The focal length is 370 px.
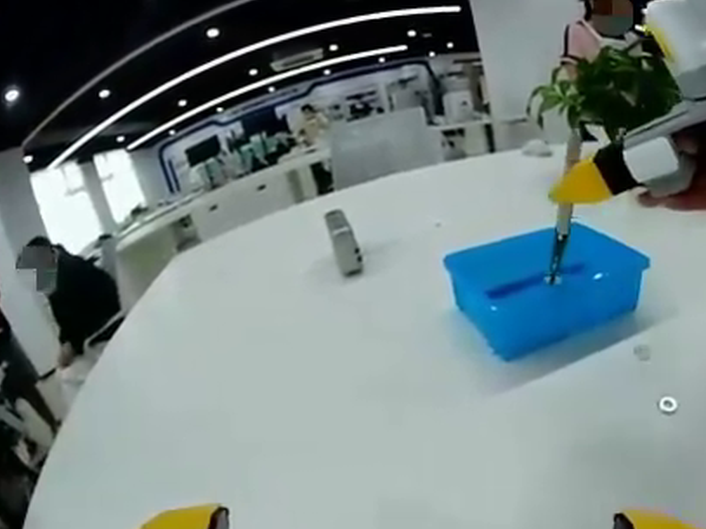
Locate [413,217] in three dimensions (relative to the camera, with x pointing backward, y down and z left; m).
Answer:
(-0.668, -0.087, -0.109)

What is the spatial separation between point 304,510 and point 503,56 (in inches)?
137.78

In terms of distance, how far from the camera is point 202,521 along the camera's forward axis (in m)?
0.079

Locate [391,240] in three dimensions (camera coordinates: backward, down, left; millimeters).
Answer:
(-597, -40, -61)

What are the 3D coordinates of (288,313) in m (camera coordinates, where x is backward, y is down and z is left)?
(-0.472, 0.061, 0.084)

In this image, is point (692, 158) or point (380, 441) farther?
point (380, 441)

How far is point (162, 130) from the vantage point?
4899mm

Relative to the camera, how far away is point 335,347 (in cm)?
36.8

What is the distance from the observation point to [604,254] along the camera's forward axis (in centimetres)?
31.7

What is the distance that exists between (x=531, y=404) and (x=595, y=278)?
120mm

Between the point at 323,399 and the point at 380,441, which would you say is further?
the point at 323,399

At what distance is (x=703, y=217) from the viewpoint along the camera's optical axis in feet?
1.314

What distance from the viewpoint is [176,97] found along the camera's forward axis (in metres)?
4.584

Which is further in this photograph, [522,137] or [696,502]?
[522,137]

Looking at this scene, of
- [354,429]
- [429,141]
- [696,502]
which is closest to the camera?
[696,502]

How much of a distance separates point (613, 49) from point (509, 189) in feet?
1.285

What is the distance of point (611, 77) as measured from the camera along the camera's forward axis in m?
0.493

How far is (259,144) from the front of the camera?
4.861 metres

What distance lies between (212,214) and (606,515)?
2.717m

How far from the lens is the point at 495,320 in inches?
10.14

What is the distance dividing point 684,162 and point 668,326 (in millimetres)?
186

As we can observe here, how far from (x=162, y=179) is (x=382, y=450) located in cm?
595.0

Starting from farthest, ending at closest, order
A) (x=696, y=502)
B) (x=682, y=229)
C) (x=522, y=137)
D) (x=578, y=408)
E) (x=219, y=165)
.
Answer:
(x=219, y=165), (x=522, y=137), (x=682, y=229), (x=578, y=408), (x=696, y=502)
